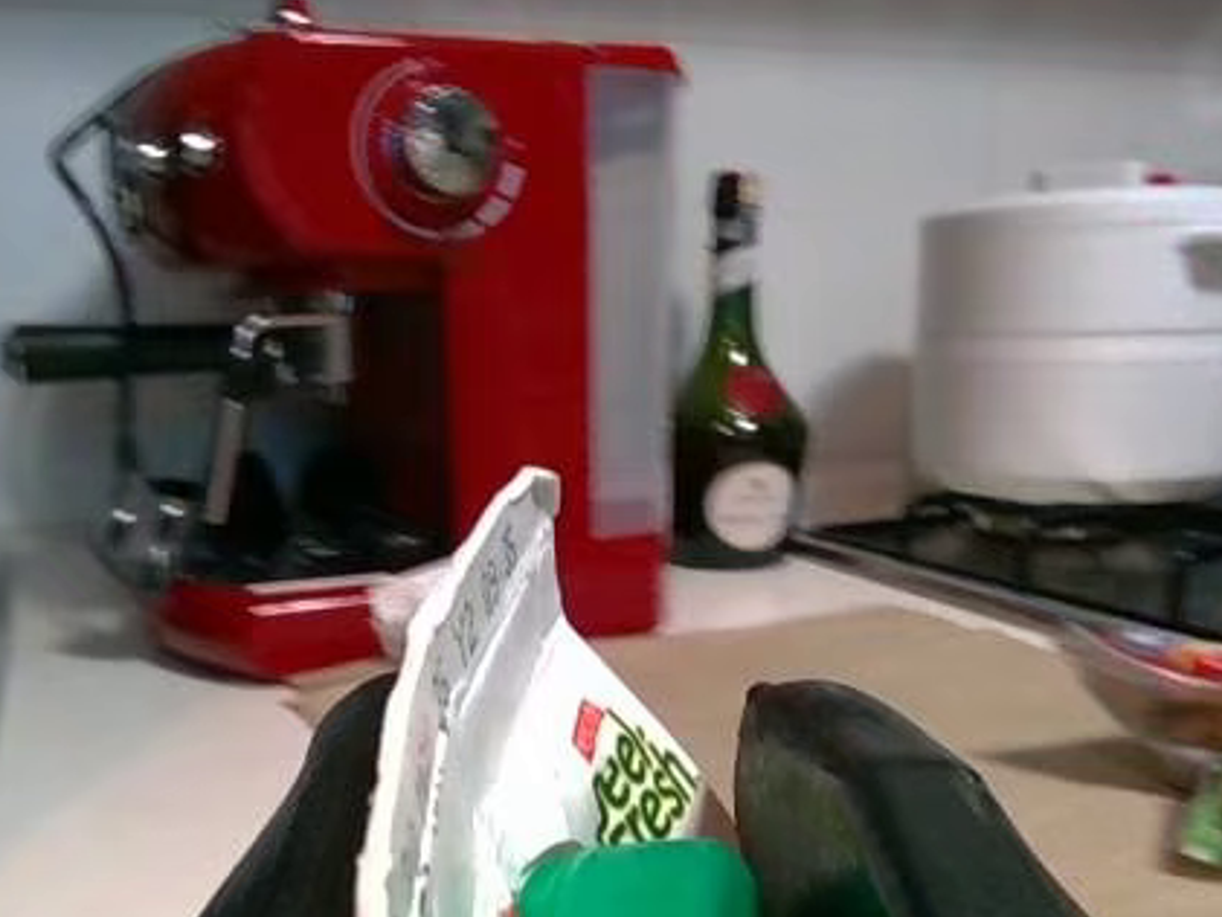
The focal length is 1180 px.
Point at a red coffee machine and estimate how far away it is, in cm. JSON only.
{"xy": [433, 213], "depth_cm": 49.0}
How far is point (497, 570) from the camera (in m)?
0.094
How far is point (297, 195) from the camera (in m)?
0.469
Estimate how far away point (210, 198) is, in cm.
48.2
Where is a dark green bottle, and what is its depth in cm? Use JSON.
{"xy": [735, 416], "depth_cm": 70.3}
